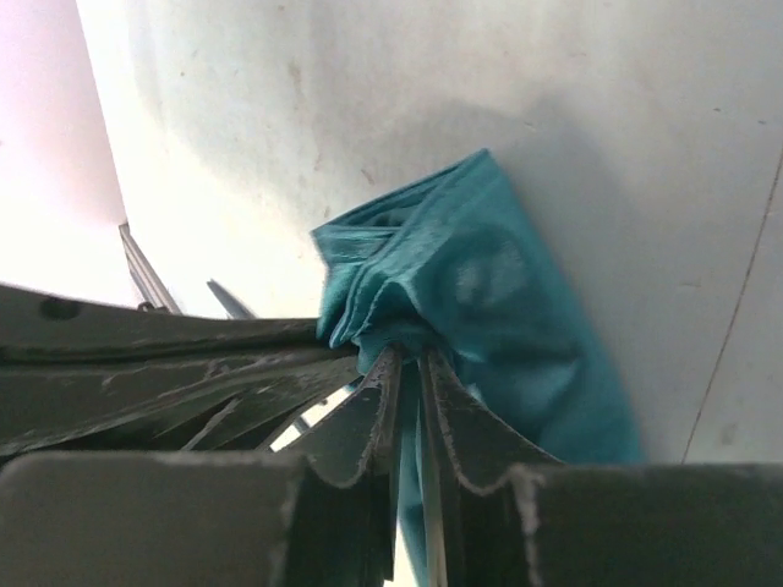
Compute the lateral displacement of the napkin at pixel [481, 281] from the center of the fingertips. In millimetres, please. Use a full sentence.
The horizontal offset in the image from the tool tip to the napkin at pixel [481, 281] is 17 millimetres right.
